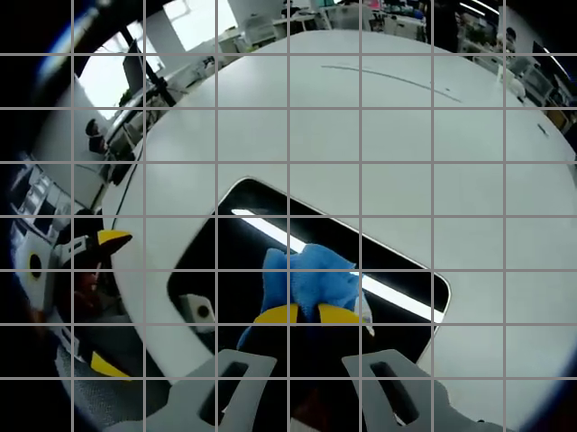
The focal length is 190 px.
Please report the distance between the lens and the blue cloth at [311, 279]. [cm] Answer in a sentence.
That's 10.9 centimetres.
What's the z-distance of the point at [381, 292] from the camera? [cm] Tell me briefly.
Looks like 12.1 centimetres.
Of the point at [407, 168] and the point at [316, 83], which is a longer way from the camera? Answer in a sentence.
The point at [316, 83] is the farther one.
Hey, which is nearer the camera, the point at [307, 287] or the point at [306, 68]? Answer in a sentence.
The point at [307, 287] is closer.
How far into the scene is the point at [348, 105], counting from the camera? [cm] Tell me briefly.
22.4 centimetres or so.
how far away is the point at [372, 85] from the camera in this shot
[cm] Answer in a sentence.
I'd estimate 24.4 centimetres.
